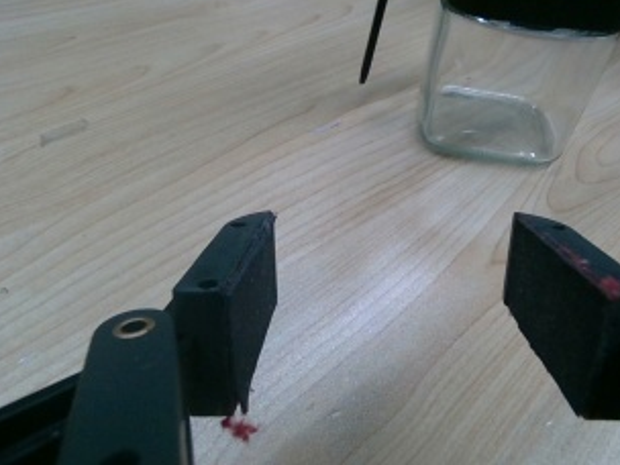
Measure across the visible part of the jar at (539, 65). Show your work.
Physical span ≈ 7.1 cm
Edges: (429, 51), (601, 73)
Span in pixels = √((601 − 429)² + (73 − 51)²) = 173 px
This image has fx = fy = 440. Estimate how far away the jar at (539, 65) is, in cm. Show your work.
Depth = focal length × physical span ÷ span in pixels = 440 × 7.1 ÷ 173 = 18.1 cm
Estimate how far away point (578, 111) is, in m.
0.19
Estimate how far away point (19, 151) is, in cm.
19.8
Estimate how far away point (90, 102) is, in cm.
22.9
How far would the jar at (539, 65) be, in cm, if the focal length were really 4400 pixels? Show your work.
Depth = focal length × physical span ÷ span in pixels = 4400 × 7.1 ÷ 173 = 180.6 cm
